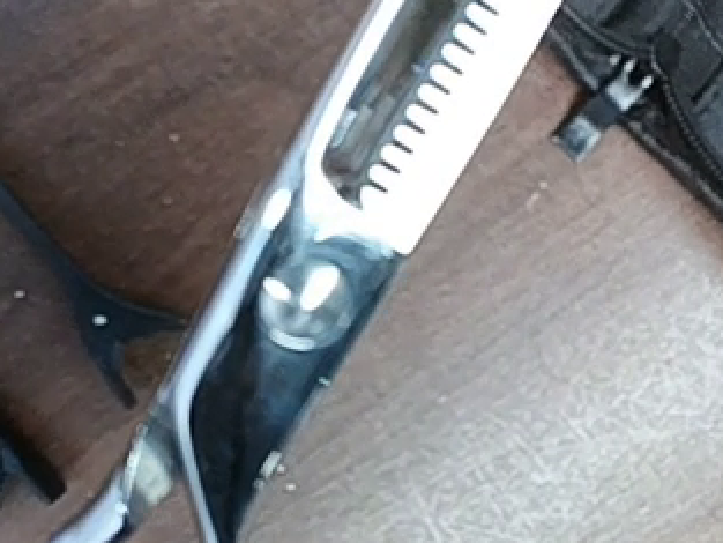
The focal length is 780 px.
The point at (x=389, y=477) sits 191 millimetres from the camera.
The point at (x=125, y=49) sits 181 millimetres from the camera.
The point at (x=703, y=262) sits 189 millimetres from the camera.
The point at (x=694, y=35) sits 176 millimetres from the camera.
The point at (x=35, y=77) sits 180 millimetres from the camera.
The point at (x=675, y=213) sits 188 millimetres from the camera.
